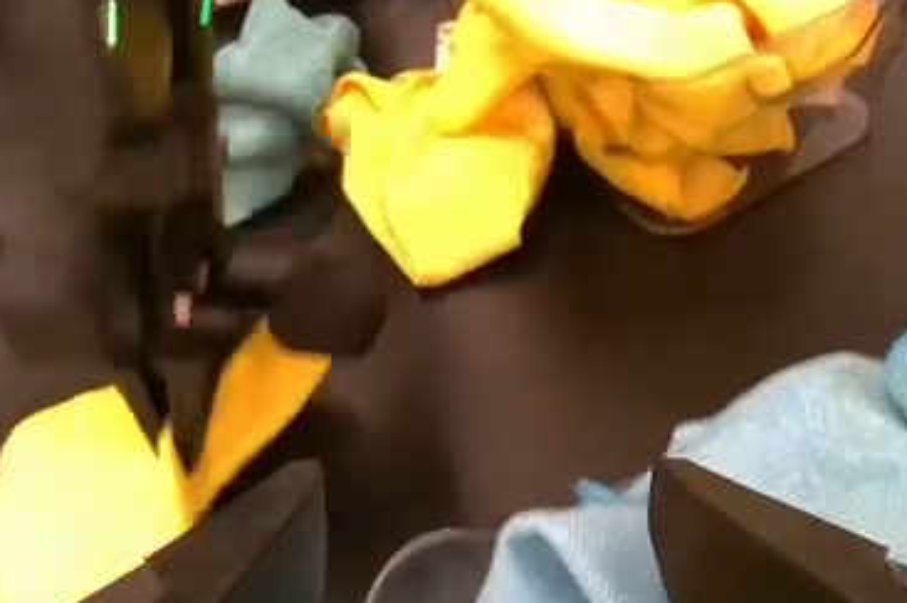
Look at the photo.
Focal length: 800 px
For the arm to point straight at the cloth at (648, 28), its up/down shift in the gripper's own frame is 7.7 centimetres up.
